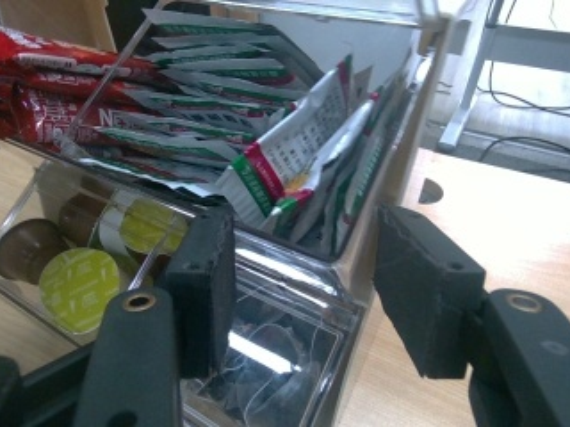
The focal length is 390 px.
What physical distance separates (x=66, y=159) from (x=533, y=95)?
2.379m

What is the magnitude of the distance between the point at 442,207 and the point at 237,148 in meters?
0.338

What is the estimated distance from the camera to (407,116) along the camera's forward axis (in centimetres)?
13.2

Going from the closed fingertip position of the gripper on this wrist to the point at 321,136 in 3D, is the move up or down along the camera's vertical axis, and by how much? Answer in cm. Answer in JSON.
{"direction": "up", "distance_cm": 4.0}

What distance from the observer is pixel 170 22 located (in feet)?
0.589

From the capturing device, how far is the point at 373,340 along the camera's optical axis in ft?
1.034

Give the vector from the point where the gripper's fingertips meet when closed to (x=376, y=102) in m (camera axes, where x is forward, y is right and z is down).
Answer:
(0.033, 0.029, -0.048)

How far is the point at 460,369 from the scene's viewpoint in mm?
77

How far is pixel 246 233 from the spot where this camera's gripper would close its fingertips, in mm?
20

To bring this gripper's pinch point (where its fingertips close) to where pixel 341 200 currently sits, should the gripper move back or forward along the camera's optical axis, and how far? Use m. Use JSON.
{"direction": "forward", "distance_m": 0.024}

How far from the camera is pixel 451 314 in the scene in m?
0.073

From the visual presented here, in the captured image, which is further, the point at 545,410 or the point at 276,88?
the point at 276,88

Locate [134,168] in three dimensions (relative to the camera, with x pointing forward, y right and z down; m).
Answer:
(0.165, -0.065, -0.020)

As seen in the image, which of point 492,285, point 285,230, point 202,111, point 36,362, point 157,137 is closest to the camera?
point 285,230

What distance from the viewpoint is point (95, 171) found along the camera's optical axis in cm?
15.3

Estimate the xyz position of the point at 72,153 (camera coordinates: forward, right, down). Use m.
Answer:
(0.164, -0.092, -0.026)

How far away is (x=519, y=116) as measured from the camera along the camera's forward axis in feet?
6.146

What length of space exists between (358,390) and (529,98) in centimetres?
220.2

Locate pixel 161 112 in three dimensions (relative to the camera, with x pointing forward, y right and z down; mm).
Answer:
(187, -61, -49)

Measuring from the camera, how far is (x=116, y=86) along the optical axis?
0.586ft

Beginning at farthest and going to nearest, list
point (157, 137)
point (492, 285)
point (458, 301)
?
point (492, 285)
point (157, 137)
point (458, 301)

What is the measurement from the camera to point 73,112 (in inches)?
6.56

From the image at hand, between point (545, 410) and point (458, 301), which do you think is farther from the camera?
point (458, 301)

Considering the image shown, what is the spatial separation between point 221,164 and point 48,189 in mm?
206

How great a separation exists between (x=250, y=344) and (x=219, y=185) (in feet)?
0.391

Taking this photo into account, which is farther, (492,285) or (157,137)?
(492,285)

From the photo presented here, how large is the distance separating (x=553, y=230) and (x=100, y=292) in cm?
42.5
